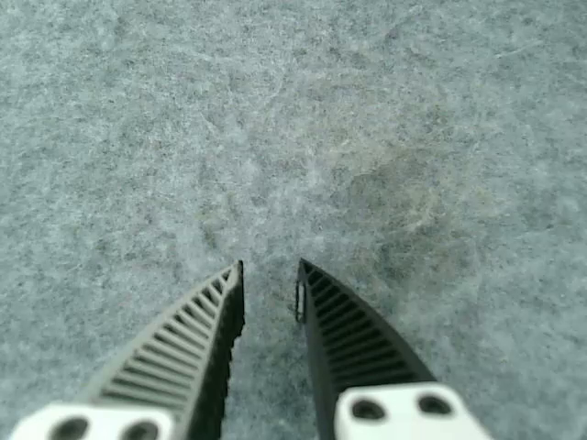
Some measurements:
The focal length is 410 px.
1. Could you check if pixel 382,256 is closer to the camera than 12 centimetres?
no
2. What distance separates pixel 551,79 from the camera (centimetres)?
20.8
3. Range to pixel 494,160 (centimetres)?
19.1
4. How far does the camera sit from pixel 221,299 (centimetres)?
11.3
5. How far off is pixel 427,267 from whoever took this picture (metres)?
0.175
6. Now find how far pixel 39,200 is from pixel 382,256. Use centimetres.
15.1
